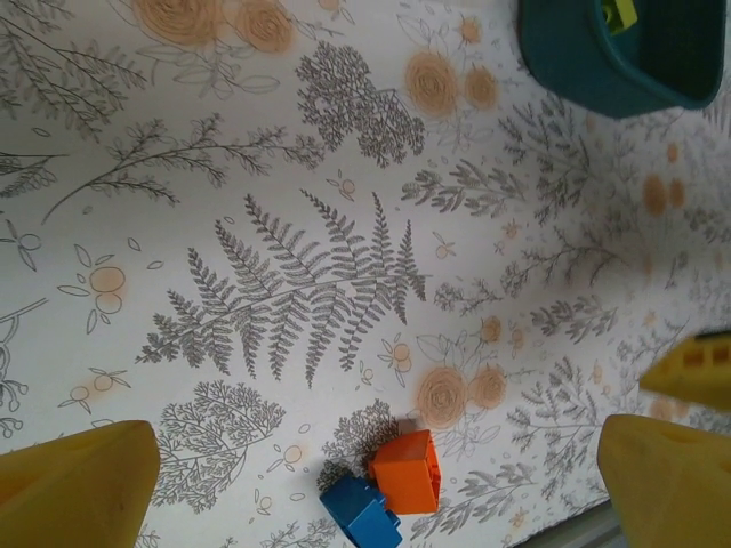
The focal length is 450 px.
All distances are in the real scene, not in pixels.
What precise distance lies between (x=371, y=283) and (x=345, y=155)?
0.072 m

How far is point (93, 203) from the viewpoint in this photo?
7.26 inches

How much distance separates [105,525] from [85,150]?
0.160 meters

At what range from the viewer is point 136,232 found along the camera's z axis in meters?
0.193

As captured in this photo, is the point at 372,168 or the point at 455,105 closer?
the point at 372,168

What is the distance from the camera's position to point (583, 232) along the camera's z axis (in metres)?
0.350

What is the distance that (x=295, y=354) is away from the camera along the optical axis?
22.9cm

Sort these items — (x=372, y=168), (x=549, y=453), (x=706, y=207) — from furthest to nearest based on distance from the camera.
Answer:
(x=706, y=207) > (x=549, y=453) > (x=372, y=168)

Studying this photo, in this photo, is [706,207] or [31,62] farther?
[706,207]

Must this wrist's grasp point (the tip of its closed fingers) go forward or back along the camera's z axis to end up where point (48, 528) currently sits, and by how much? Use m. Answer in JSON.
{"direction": "back", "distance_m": 0.029}

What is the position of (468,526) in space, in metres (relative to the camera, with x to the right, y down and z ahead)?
(0.065, 0.164, 0.286)

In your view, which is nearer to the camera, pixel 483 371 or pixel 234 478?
pixel 234 478

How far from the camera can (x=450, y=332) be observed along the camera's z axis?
0.280 metres

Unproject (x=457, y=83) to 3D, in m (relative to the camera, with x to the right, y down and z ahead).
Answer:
(0.057, -0.123, 0.286)

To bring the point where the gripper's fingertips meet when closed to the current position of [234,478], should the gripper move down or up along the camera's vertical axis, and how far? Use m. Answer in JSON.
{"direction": "down", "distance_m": 0.064}

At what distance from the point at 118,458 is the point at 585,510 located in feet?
1.230

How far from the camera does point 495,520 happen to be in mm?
298

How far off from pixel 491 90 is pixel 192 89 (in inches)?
7.71

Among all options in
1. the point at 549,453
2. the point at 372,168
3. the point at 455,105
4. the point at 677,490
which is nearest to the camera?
the point at 677,490

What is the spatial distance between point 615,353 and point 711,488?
0.344 m

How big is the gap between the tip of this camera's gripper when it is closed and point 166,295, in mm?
142

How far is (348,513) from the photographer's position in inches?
8.46

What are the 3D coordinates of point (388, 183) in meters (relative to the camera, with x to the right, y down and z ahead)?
(0.011, -0.053, 0.259)

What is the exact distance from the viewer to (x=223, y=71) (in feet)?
0.696

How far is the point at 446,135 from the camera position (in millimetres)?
281

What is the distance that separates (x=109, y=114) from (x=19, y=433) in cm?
13.3

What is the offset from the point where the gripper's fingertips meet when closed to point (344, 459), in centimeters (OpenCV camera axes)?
(-1.5, 6.6, 14.8)
